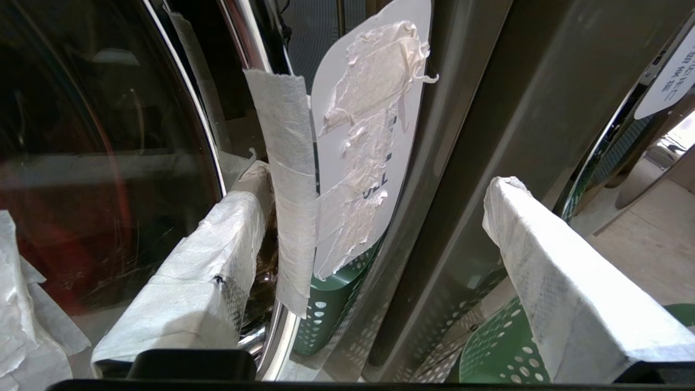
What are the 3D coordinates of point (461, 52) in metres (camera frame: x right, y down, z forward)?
(0.063, -0.081, 0.193)

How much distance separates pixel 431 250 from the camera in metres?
0.331

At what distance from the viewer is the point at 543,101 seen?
0.742 feet

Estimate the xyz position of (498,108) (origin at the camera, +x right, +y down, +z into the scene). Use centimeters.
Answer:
(9.8, -5.9, 22.8)

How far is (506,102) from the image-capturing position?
0.735 feet

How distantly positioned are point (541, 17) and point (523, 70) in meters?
0.029

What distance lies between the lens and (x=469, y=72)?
0.206 meters

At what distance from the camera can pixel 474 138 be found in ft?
0.807

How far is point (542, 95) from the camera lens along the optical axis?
22.3 cm

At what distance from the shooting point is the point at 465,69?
20.3 centimetres

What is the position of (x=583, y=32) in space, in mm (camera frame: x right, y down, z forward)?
(133, -94, 196)

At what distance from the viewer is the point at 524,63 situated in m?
0.206

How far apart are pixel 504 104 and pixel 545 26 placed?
4.9 cm

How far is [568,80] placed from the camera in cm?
21.8
